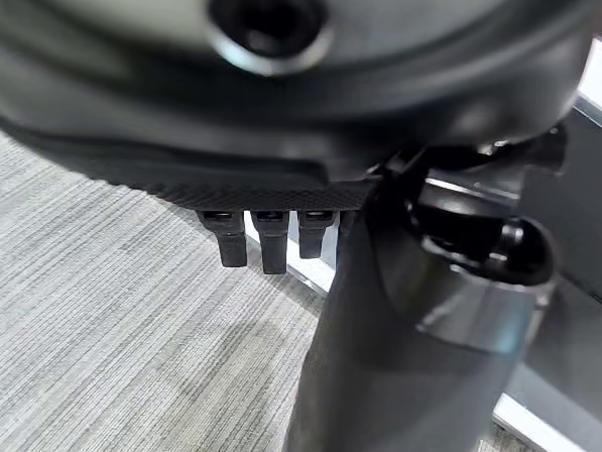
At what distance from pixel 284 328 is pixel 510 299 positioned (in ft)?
1.592

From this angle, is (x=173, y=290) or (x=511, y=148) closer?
(x=511, y=148)

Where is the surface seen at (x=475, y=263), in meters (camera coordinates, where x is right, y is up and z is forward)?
(0.038, -0.008, 0.065)

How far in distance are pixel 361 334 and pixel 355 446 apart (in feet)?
0.121

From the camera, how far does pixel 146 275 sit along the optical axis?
51.4cm

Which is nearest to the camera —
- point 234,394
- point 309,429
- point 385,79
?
point 385,79

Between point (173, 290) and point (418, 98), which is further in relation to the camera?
point (173, 290)

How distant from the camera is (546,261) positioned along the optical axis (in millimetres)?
64

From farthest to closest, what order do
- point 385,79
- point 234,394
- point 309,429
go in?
point 234,394, point 309,429, point 385,79

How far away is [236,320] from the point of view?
1.651 feet

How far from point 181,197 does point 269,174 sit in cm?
3.3

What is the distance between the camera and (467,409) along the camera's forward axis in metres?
0.073

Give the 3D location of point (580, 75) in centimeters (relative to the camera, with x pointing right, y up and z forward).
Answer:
(5.0, 2.7, 5.3)

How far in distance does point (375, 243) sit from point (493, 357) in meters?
0.037

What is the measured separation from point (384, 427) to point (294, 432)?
46 millimetres

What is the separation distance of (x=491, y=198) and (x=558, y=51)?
3.0 centimetres

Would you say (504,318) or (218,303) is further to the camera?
(218,303)

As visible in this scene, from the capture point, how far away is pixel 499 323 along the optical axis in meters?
0.063

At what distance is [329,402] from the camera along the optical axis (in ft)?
0.309

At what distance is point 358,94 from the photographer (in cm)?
5.3

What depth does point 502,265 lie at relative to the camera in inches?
2.57

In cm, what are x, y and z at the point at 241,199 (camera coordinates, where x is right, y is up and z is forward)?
(-1.8, 0.8, 9.2)

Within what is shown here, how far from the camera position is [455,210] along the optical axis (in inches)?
2.79
